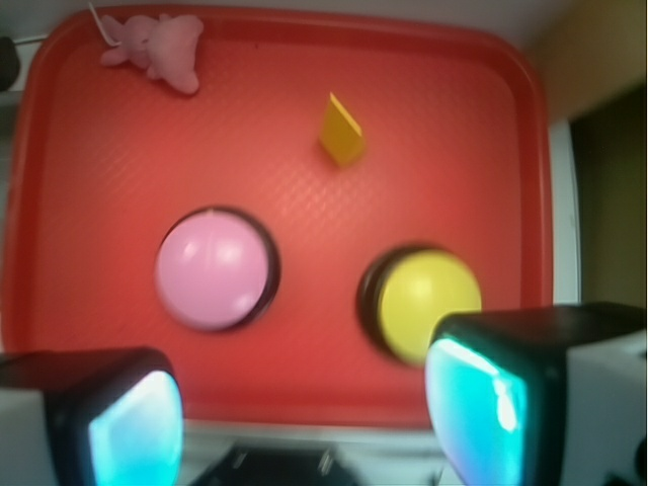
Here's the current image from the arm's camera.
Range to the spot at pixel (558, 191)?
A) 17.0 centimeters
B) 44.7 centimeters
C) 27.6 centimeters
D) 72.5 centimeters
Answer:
C
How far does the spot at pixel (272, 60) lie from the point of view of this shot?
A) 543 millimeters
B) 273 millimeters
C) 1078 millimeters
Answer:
B
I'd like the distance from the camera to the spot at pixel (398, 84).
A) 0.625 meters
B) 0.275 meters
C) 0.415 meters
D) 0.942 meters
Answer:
B
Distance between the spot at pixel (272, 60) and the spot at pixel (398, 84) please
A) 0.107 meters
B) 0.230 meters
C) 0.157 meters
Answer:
A
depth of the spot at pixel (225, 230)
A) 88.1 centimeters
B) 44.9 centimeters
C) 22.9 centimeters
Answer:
C
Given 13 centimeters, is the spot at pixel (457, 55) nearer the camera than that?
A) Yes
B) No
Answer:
B
